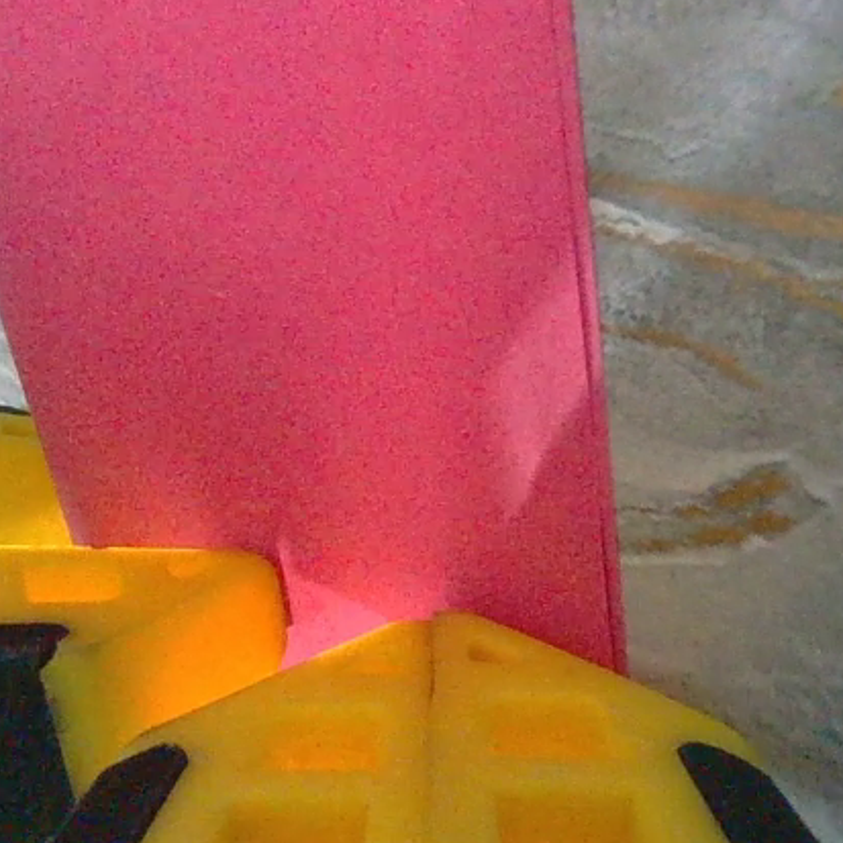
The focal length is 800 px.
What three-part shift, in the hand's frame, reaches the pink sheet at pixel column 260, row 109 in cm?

2 cm left, 6 cm up and 1 cm forward.

